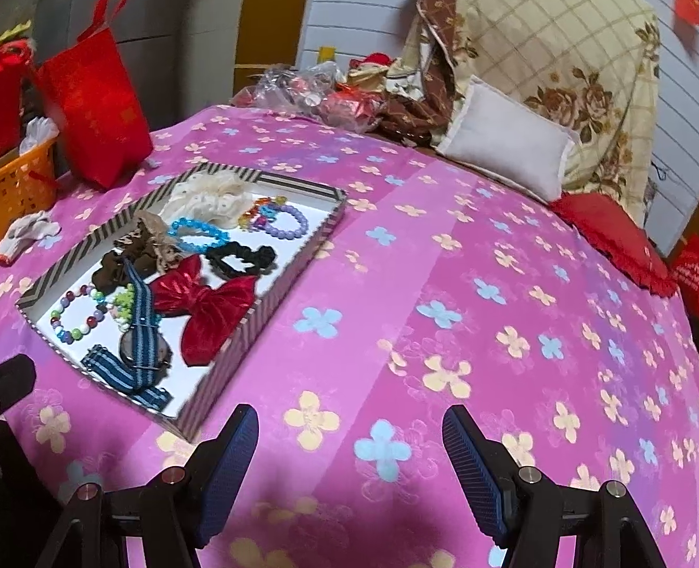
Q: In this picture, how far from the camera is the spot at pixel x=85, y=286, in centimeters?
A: 23.7 cm
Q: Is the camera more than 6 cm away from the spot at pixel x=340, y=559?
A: yes
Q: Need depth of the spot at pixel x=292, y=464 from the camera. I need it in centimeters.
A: 17.3 cm
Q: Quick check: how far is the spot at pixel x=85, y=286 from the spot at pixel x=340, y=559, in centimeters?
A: 31.9 cm
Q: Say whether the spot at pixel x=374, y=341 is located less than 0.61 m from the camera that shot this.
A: yes
